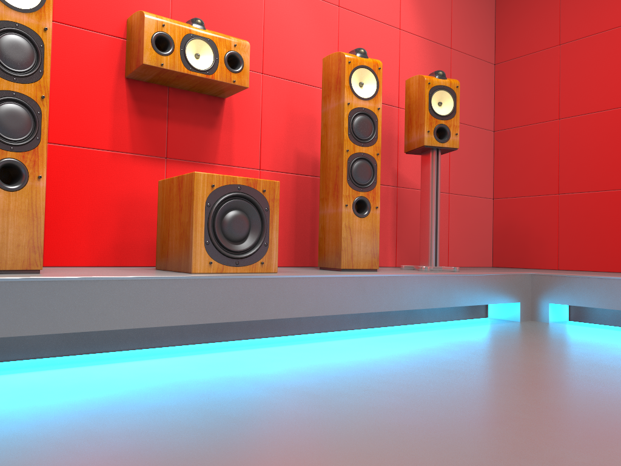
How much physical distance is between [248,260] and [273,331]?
0.31 meters

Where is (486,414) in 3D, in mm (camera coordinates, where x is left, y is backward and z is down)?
(-373, -1144, 386)

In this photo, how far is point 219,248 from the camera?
1937 mm

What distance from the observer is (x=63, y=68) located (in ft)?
7.26

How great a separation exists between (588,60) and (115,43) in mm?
2854

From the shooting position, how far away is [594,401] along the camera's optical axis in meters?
1.26

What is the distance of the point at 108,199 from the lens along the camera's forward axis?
2.31 metres

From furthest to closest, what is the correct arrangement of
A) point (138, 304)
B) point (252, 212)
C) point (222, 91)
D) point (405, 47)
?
point (405, 47), point (222, 91), point (252, 212), point (138, 304)

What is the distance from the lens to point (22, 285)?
4.62 ft

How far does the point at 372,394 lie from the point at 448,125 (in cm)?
187

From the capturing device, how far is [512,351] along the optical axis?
192 centimetres

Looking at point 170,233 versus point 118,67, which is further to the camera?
point 118,67

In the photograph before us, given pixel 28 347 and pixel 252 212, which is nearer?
pixel 28 347

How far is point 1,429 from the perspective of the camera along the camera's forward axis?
983 millimetres

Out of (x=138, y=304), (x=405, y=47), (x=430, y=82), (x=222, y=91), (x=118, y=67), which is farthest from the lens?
(x=405, y=47)

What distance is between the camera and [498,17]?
13.1ft

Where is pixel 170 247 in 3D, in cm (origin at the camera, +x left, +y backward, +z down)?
(53, -205, 6)

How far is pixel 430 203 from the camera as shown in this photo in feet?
9.26

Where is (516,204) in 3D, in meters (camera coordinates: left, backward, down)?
(-1.46, -3.80, -0.20)

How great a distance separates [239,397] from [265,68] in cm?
199

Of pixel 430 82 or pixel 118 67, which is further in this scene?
pixel 430 82

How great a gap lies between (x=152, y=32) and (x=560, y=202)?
2.73 meters

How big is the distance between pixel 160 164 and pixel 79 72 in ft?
1.63
